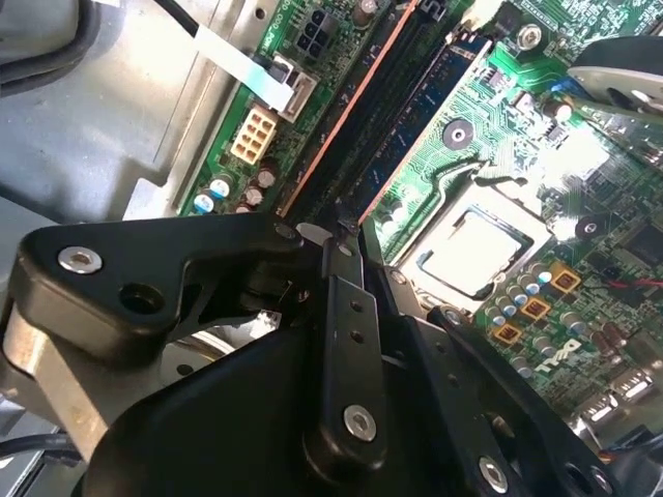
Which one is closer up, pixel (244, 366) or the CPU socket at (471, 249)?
Of pixel (244, 366) and the CPU socket at (471, 249), the shallower in depth is pixel (244, 366).
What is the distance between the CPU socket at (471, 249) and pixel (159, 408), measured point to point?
The Euclidean distance from the CPU socket at (471, 249) to pixel (159, 408) measures 0.15 metres.
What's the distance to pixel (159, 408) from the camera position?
The picture puts pixel (159, 408) at a depth of 0.06 metres.
